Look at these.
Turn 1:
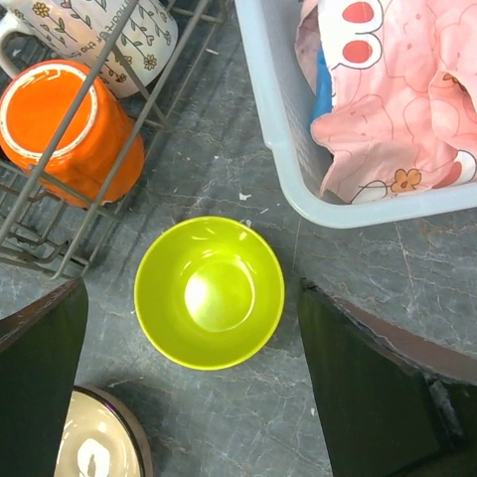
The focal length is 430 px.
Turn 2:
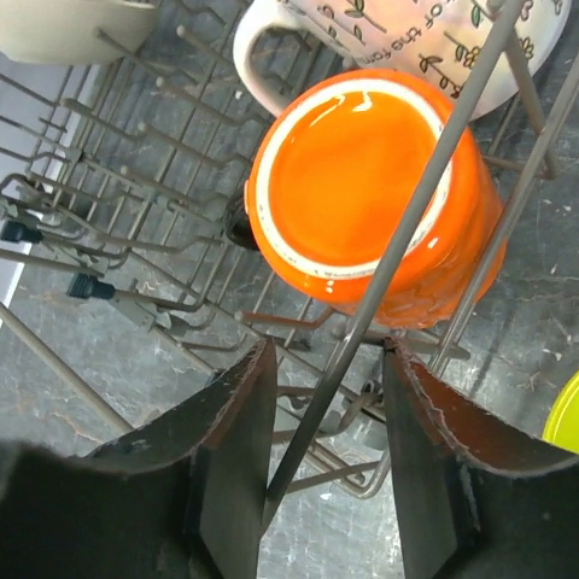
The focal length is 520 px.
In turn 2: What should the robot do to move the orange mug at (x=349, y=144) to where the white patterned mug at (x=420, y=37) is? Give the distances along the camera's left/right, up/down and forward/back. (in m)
0.029 right / 0.050 up / 0.022 forward
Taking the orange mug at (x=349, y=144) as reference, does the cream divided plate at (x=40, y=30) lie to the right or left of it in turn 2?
left
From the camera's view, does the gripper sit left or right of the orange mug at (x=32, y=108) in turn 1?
right
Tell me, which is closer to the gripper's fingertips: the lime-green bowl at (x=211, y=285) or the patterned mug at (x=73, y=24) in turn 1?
lime-green bowl
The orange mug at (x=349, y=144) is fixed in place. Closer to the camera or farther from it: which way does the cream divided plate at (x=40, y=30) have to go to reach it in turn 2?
closer
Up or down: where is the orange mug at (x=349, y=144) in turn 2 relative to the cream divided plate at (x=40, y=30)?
down
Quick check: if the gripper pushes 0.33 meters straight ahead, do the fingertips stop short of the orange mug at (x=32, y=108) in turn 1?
no
